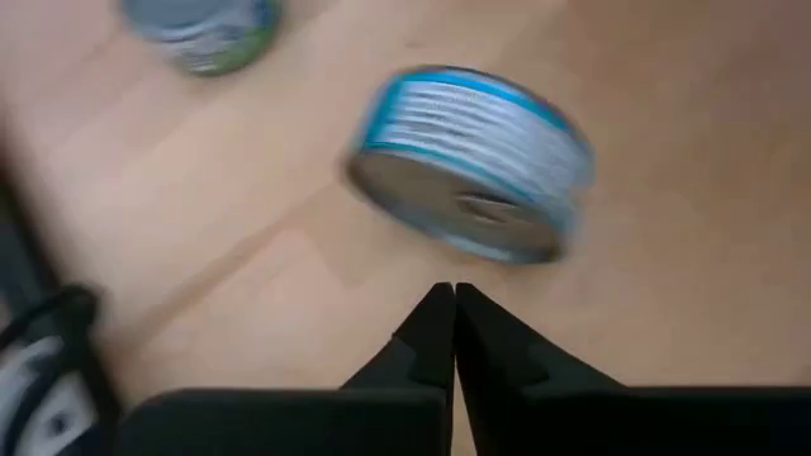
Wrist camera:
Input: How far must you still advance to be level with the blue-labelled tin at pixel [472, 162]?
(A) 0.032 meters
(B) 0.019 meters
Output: B
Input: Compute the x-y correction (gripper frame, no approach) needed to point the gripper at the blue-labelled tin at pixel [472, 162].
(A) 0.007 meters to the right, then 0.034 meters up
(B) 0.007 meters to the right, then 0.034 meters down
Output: A
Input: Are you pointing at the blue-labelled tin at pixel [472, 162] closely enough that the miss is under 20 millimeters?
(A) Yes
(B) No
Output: B
